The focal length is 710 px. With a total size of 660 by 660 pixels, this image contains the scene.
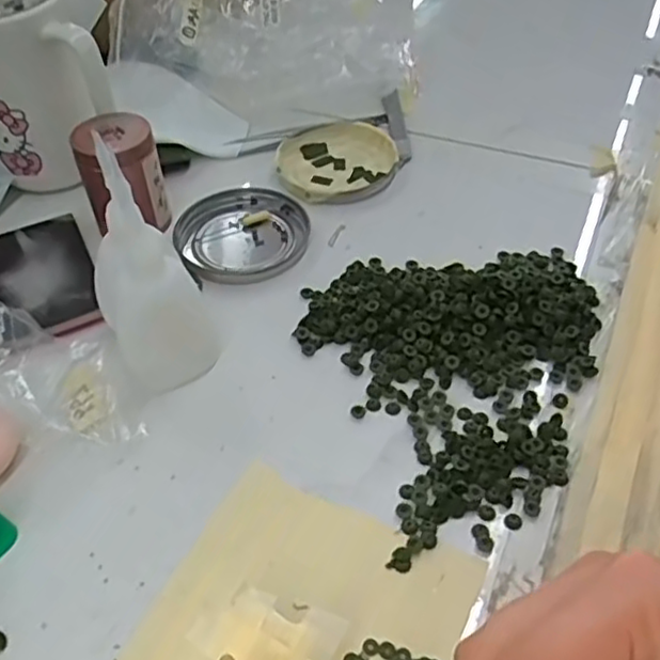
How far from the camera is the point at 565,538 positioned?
0.288 metres

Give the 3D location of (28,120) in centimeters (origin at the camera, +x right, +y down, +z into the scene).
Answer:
(-18.1, -12.6, 42.2)

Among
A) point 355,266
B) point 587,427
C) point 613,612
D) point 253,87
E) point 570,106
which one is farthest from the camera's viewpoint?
point 570,106

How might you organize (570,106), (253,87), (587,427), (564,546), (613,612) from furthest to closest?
(570,106), (253,87), (587,427), (564,546), (613,612)

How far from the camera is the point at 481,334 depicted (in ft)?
1.173

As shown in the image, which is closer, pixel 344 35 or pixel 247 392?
pixel 247 392

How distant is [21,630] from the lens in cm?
27.1

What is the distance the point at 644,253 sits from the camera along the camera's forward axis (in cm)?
40.0

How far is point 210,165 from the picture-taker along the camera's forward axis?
1.578 feet

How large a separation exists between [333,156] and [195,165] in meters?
0.095

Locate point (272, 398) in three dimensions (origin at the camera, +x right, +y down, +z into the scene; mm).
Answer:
(-28, 34, 345)

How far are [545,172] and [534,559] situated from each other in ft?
0.893

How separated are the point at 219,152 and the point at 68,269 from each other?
148 millimetres

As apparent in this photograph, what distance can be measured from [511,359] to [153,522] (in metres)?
0.185

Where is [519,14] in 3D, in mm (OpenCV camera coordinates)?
(319, -531, 1188)

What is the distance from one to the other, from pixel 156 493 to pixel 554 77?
48.74 inches

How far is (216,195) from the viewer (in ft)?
1.481

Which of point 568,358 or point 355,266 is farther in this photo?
point 355,266

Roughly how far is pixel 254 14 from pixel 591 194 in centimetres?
27.6

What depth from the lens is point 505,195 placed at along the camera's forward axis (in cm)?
47.9

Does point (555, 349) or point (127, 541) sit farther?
point (555, 349)

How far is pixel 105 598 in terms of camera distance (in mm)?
280

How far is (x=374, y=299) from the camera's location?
0.373 m
